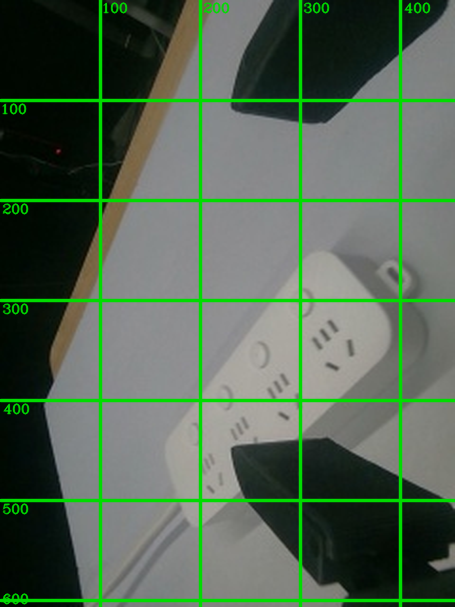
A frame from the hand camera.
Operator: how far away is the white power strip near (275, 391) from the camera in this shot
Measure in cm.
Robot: 22.4 cm
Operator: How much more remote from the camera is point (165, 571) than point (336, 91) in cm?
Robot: 25.5 cm
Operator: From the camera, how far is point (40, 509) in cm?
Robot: 67.6 cm
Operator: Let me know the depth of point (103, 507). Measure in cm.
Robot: 45.4 cm
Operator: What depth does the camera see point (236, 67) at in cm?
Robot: 33.3 cm
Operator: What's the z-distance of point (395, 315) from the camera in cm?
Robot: 18.2 cm
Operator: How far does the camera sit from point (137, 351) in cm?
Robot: 42.2 cm
